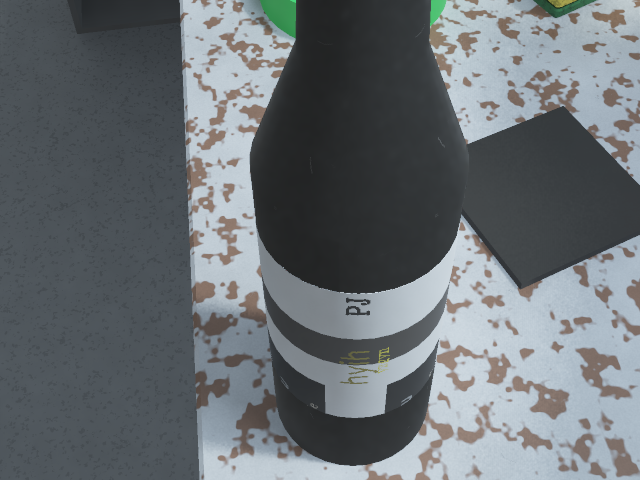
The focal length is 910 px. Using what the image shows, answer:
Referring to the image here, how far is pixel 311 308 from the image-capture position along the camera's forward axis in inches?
10.24

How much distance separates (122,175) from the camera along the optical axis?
1624 millimetres

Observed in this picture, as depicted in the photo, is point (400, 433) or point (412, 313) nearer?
point (412, 313)

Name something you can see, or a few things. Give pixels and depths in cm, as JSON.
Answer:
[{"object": "tile", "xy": [548, 196], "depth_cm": 41.2}]

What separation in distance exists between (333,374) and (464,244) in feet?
0.448

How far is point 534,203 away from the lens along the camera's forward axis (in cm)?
41.0

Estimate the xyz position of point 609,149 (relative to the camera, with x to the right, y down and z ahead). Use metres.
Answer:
(0.139, -0.043, 0.435)

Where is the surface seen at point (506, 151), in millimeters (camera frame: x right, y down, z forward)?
(88, -42, 430)

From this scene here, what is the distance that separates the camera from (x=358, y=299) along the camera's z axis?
250 mm

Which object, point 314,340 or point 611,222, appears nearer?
point 314,340

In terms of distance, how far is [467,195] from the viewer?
413mm

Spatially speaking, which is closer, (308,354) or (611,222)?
(308,354)

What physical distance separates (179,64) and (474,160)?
1452mm

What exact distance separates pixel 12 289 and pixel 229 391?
1.211 metres

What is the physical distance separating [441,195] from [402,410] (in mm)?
109

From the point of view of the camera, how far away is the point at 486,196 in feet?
1.355

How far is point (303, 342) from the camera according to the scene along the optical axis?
0.278 m

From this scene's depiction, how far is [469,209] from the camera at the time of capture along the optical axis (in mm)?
408
